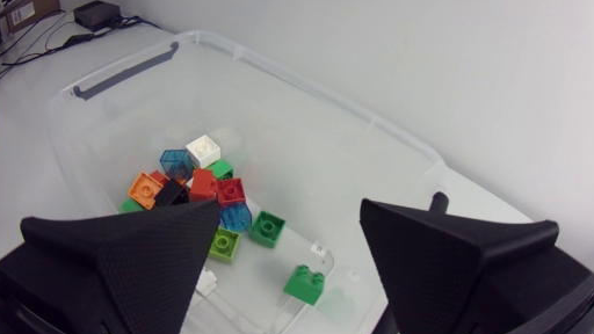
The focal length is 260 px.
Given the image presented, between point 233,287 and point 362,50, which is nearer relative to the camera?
point 233,287

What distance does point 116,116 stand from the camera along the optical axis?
213mm

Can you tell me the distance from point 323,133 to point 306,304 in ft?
0.594

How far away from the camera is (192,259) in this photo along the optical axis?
3.22 inches

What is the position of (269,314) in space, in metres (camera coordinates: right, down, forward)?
(-0.027, 0.155, 0.243)

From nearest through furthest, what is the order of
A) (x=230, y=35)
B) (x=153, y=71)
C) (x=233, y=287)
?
1. (x=153, y=71)
2. (x=233, y=287)
3. (x=230, y=35)

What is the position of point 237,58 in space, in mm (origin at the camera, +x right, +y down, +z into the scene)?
(-57, -102, 231)

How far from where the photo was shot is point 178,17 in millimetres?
572

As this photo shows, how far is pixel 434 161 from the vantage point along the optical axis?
0.170m

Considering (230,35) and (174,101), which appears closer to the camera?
(174,101)

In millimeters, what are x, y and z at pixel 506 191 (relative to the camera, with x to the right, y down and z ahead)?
(420, 64, 407)

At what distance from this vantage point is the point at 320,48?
44.2cm

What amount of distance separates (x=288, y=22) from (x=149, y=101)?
1.039 feet

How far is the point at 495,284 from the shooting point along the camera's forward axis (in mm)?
39

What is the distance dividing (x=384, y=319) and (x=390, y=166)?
0.415 ft

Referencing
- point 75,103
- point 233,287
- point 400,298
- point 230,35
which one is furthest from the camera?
point 230,35

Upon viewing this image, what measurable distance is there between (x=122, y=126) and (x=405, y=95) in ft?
1.385

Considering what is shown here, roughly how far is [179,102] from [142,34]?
52.9 cm

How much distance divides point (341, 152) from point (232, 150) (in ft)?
0.478

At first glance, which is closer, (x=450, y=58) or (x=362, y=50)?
(x=450, y=58)

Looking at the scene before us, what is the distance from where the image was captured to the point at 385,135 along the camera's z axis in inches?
7.36

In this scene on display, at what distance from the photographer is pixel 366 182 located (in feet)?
0.714

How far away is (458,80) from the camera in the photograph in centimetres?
34.7
